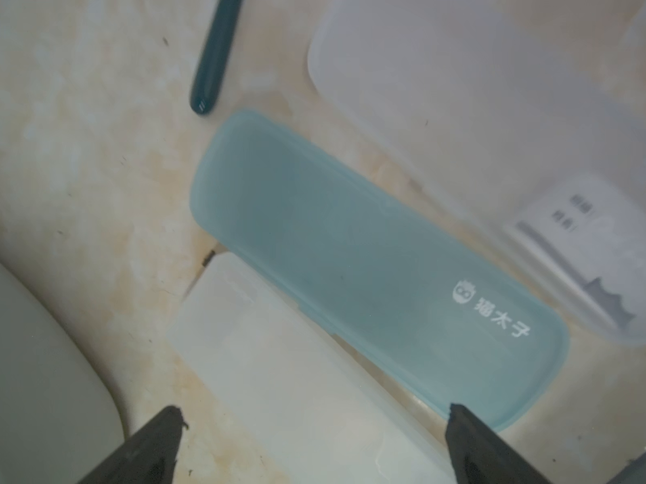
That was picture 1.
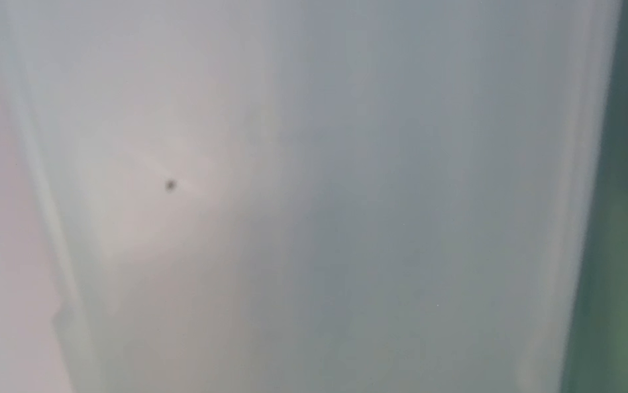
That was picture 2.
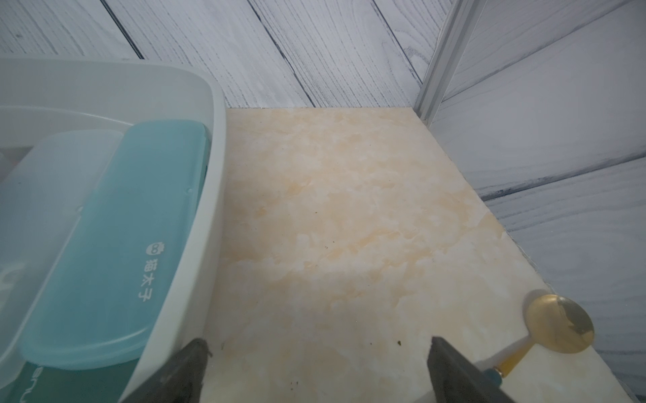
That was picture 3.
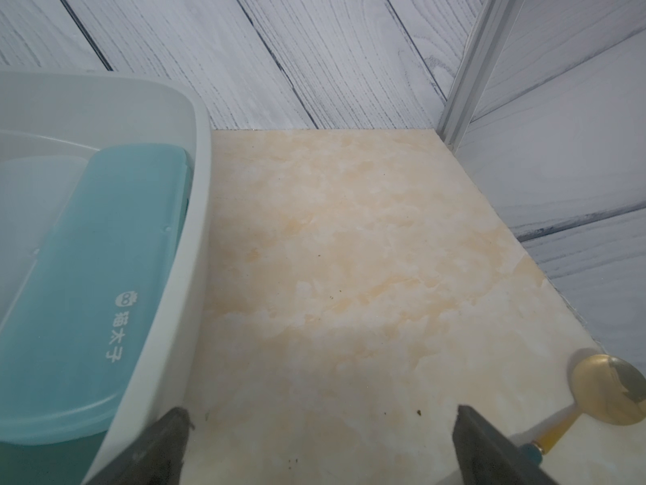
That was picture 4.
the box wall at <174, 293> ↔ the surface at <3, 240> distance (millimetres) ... 165
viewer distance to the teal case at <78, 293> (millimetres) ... 146
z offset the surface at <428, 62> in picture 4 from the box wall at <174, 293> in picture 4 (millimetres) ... 266
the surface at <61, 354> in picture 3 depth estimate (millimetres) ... 110
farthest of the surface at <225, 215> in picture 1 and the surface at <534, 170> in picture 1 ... surface at <225, 215> in picture 1
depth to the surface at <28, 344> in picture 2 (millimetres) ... 118
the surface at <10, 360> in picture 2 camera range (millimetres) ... 120
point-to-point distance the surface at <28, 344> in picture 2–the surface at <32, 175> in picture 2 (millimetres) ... 41
